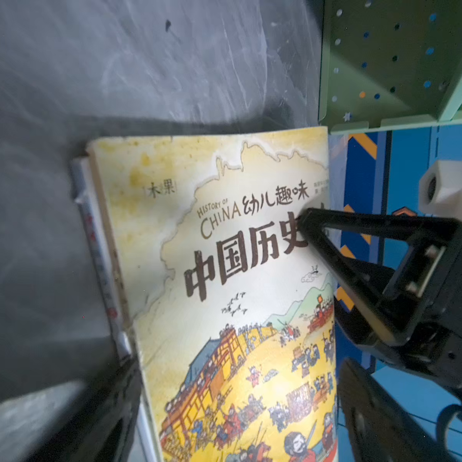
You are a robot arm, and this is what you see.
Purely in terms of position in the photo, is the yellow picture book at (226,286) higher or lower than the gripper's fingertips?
higher

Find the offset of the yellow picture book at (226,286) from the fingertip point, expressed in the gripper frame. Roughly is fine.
1 centimetre left, then 0 centimetres up, then 4 centimetres forward

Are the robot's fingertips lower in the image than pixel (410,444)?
no

